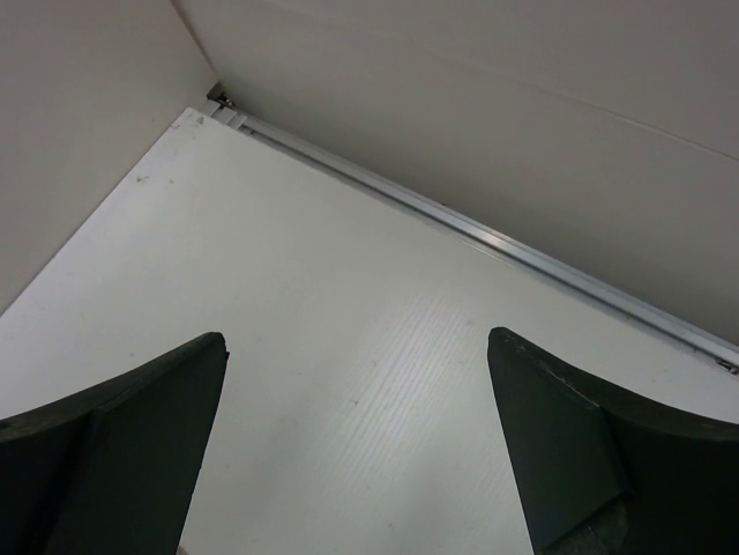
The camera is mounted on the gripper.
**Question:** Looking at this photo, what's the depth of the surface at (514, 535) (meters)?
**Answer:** About 0.337 m

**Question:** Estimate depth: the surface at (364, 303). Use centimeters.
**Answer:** About 42.8 cm

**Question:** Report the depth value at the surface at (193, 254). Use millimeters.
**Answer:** About 481 mm

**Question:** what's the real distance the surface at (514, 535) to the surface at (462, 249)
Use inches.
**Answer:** About 9.5 in

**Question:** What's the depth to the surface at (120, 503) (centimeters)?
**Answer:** About 8.8 cm

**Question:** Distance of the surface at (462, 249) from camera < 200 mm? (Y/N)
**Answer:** N

